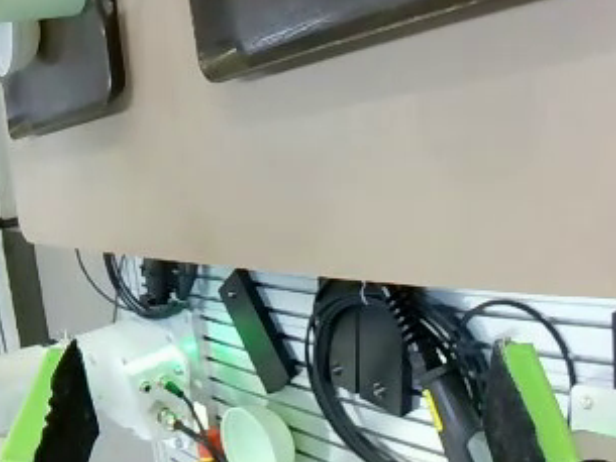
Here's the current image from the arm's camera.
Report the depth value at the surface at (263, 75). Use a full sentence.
The surface at (263, 75) has a depth from the camera of 54.7 cm.

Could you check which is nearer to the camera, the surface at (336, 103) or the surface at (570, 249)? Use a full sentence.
In this photo, of the surface at (336, 103) and the surface at (570, 249), the one closer to the camera is the surface at (570, 249).

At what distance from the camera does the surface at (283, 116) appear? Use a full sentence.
From the viewpoint of this photo, the surface at (283, 116) is 54.1 cm away.

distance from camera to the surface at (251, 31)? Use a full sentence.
The depth of the surface at (251, 31) is 54.5 cm.

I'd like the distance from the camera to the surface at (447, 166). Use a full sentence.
The range from the camera to the surface at (447, 166) is 43.1 cm.

